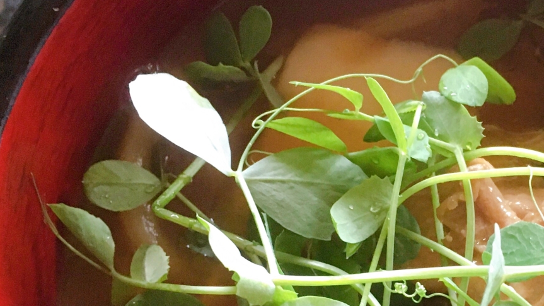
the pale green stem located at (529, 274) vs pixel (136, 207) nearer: the pale green stem located at (529, 274)
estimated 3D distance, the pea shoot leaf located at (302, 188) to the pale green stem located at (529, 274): 1.3 inches
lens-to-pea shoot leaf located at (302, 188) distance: 7.7 inches
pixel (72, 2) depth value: 7.6 inches
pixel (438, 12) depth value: 9.0 inches
